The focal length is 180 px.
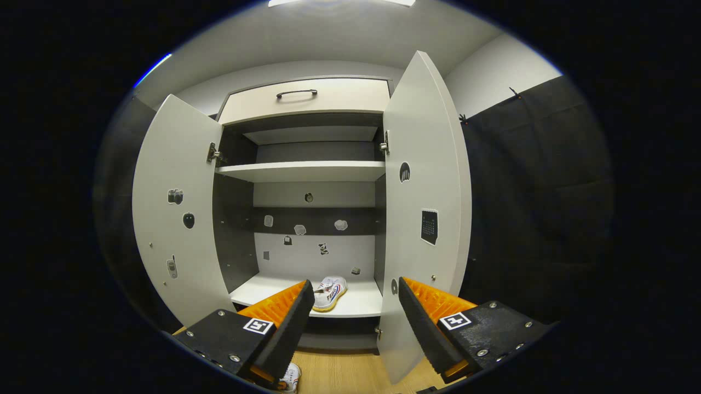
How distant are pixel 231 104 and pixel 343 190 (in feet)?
1.896

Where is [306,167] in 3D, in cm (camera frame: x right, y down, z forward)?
(-11.6, -10.0, 43.6)

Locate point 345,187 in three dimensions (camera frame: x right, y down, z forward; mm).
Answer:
(-25, -63, 705)

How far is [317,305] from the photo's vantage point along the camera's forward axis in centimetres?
41.3

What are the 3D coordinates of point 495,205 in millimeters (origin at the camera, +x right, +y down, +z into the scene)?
(801, 27, 732)

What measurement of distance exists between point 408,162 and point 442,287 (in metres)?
0.213

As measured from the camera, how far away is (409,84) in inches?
8.53

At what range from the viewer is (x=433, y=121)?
0.171 meters

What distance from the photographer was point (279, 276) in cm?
64.8

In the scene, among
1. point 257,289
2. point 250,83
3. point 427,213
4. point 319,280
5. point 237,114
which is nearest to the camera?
point 427,213

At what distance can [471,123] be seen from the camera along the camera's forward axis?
89.2cm

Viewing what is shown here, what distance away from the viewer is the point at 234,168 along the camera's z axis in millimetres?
412

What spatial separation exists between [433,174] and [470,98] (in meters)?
2.040

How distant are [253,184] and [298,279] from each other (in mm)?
492

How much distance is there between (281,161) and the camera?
668 mm

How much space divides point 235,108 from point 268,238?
583mm

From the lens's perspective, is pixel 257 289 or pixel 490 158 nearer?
pixel 257 289

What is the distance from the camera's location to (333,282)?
0.569 metres

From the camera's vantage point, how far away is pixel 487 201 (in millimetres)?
785

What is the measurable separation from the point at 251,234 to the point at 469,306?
75.0 centimetres

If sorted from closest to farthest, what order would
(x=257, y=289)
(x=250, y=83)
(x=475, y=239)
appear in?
(x=257, y=289), (x=475, y=239), (x=250, y=83)

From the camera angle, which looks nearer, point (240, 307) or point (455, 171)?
point (455, 171)

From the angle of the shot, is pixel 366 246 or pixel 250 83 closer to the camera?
pixel 366 246
